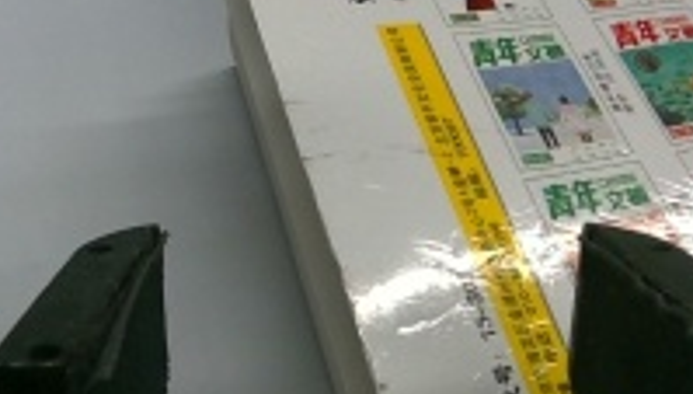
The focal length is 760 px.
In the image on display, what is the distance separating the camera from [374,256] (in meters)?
0.141

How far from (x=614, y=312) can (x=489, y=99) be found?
8.4cm

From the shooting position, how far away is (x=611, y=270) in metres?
0.091

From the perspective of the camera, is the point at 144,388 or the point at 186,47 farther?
the point at 186,47

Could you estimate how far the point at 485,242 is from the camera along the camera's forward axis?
0.147 metres

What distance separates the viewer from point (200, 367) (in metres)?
0.158

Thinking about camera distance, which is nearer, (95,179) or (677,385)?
(677,385)

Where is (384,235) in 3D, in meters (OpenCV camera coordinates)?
(0.007, 0.007, 0.143)

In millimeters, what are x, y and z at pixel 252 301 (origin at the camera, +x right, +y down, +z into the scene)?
(-22, 24, 171)

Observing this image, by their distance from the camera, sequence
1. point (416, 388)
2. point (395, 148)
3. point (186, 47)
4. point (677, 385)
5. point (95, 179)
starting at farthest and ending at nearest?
point (186, 47) → point (95, 179) → point (395, 148) → point (416, 388) → point (677, 385)

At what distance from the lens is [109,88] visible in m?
0.199

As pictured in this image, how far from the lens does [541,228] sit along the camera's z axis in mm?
151

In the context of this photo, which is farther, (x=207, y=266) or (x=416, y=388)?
(x=207, y=266)

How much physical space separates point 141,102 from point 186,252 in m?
0.048

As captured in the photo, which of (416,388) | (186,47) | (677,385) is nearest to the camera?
(677,385)

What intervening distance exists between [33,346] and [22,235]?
0.108 m

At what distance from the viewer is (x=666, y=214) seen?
0.517 ft

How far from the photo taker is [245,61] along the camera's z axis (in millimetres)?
193

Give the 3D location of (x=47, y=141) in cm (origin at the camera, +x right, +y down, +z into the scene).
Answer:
(-7.4, -1.4, 18.4)

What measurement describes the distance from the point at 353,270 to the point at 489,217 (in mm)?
31

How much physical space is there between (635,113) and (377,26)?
0.060 metres

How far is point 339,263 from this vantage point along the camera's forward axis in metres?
0.139

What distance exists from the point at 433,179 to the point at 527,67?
0.133 feet
